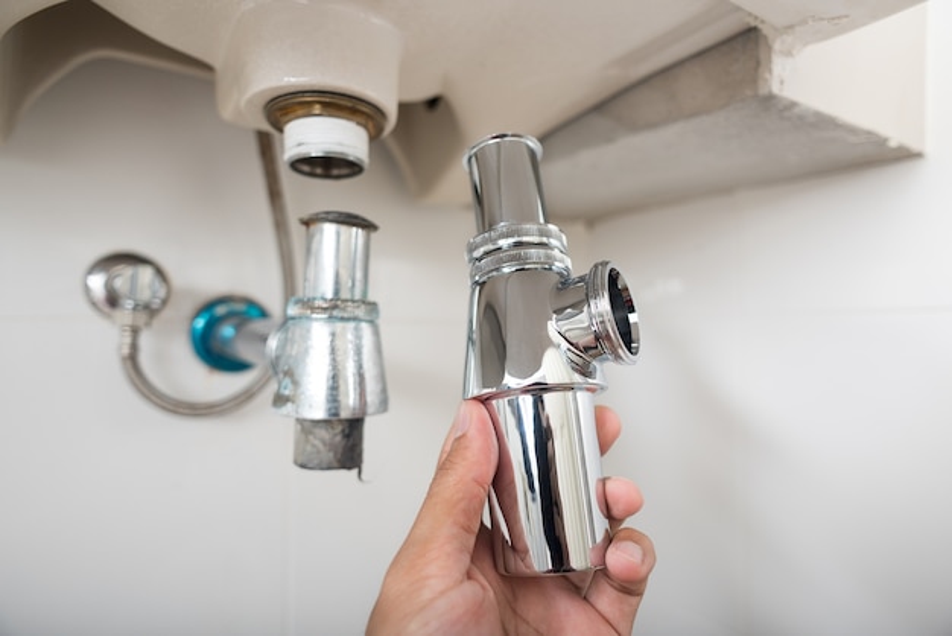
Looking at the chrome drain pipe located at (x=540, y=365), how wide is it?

Around 7.1 cm

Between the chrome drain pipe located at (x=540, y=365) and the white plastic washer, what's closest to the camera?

The chrome drain pipe

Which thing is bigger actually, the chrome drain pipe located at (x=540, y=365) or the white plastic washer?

The chrome drain pipe

